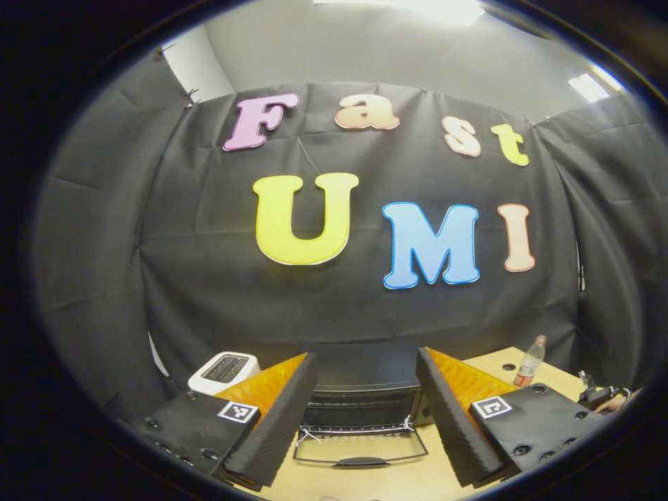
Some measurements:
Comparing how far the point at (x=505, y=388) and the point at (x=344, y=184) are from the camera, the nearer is the point at (x=505, y=388).
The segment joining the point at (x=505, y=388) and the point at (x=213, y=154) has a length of 1000 millimeters.
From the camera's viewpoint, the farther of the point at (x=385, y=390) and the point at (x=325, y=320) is the point at (x=325, y=320).
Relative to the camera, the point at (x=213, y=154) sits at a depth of 715 millimeters.
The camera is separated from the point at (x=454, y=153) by 703 millimeters.
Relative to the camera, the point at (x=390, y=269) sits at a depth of 672 millimeters.
